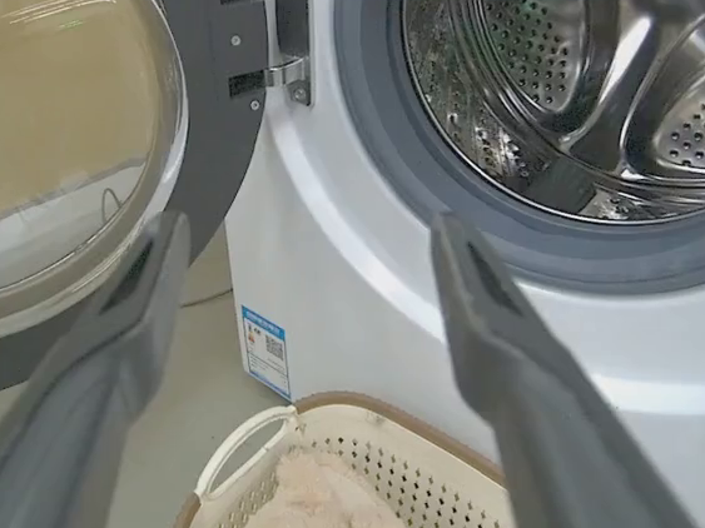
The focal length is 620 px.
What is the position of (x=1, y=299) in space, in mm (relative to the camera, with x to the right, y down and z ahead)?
(-221, 24, 371)

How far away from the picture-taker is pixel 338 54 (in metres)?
0.47

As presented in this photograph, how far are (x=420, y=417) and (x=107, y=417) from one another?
545mm

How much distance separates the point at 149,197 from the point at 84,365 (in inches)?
13.46

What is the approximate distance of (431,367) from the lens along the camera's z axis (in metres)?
0.56

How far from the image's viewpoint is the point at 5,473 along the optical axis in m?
0.06

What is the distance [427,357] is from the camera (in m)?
0.55

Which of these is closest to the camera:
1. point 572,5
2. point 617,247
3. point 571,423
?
point 571,423

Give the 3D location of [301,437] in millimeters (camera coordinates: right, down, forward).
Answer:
(-49, 160, 585)

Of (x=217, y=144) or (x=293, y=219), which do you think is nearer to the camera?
(x=217, y=144)

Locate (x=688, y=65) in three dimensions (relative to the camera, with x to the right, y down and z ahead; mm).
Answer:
(367, -217, 675)

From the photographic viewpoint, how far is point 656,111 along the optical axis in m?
0.72

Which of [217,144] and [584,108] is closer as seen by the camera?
[217,144]

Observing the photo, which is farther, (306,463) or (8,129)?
(306,463)

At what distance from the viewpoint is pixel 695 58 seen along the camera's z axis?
66.8cm

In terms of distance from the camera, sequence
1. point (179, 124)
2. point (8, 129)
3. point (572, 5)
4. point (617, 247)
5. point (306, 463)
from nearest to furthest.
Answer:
point (8, 129) < point (179, 124) < point (617, 247) < point (306, 463) < point (572, 5)

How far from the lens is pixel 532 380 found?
0.08 meters

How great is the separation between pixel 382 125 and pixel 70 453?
44.6 centimetres

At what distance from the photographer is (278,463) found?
55.9cm

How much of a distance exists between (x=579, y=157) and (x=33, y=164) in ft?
2.16

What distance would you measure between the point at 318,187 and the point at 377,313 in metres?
0.13

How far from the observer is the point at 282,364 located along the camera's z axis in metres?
0.71

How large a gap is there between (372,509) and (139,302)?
474 mm
